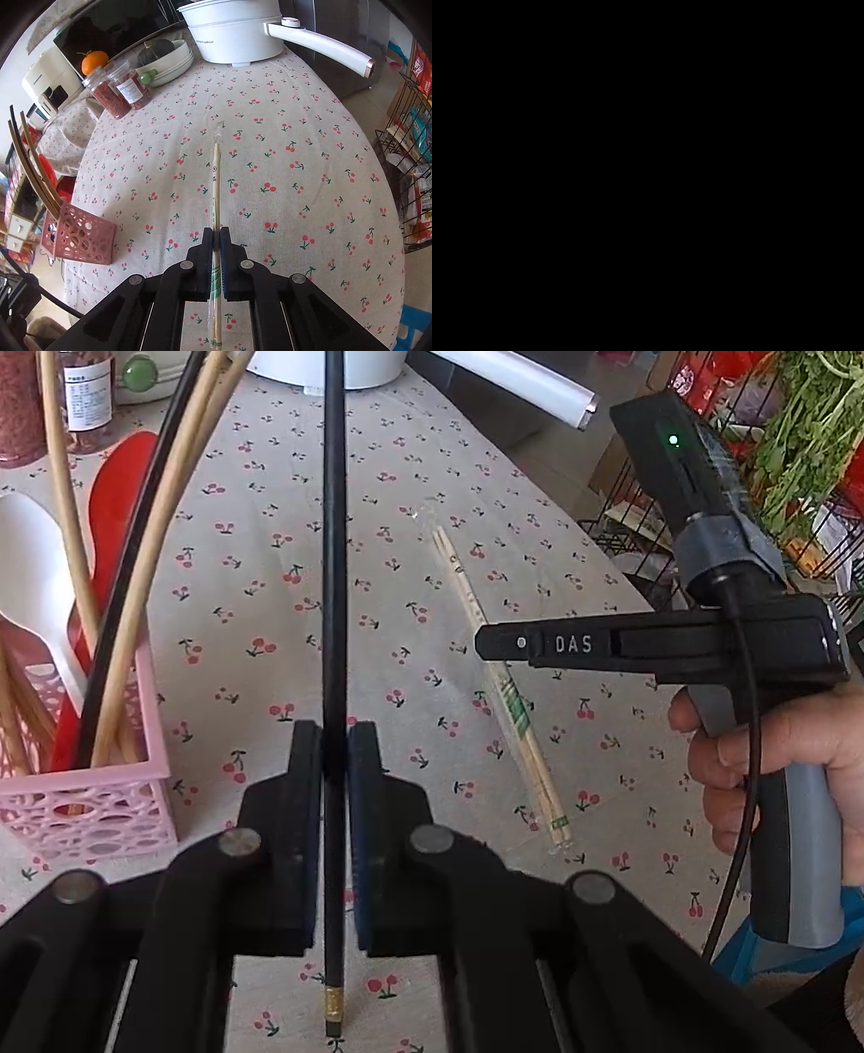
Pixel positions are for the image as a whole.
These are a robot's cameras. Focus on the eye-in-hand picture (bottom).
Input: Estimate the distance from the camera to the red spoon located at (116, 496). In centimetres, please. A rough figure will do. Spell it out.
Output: fifteen centimetres
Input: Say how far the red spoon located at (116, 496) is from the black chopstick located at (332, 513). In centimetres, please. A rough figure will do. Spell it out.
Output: nine centimetres
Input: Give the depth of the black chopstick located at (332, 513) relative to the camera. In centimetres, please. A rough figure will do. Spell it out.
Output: thirteen centimetres
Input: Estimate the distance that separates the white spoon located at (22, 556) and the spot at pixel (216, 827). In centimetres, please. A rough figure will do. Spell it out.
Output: fifteen centimetres
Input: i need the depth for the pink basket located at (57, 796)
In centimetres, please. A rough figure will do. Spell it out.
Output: fourteen centimetres
